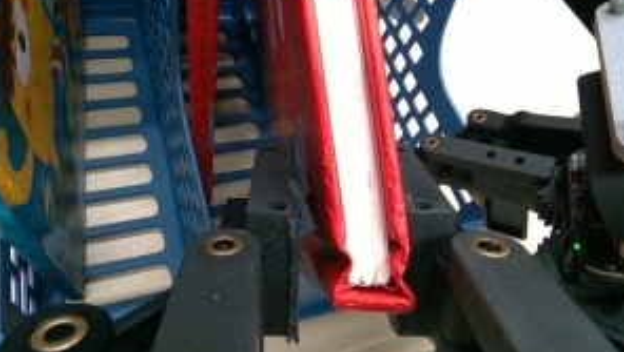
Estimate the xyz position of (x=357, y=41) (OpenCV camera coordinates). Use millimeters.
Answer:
(8, -23, 77)

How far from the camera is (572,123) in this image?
172 millimetres

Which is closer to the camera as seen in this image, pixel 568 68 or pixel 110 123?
pixel 110 123

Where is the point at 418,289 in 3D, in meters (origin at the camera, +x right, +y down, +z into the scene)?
(0.019, 0.020, 0.083)

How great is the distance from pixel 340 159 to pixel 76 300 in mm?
227

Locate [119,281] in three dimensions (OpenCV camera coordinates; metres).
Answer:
(-0.112, 0.061, 0.264)

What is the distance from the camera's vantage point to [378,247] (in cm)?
7.7

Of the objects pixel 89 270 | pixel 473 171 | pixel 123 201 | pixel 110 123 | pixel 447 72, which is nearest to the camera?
pixel 473 171

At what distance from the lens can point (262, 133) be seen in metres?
0.34

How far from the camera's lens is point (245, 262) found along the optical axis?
0.07 metres

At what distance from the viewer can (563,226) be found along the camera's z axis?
15.6cm

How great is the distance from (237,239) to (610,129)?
0.10m

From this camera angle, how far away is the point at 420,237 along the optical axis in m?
0.08

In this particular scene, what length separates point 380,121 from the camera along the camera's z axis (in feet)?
0.25

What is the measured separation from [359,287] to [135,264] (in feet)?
0.73

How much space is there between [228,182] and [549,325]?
0.27 meters

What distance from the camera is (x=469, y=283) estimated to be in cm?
6.8

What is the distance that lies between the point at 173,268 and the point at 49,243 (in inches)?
3.63

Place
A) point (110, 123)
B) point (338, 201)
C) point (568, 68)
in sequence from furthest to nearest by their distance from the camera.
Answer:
1. point (568, 68)
2. point (110, 123)
3. point (338, 201)

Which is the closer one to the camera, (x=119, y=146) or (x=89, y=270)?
(x=89, y=270)

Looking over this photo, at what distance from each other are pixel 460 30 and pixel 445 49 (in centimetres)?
4.1

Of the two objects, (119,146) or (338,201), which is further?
(119,146)

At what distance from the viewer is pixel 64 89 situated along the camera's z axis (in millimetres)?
243
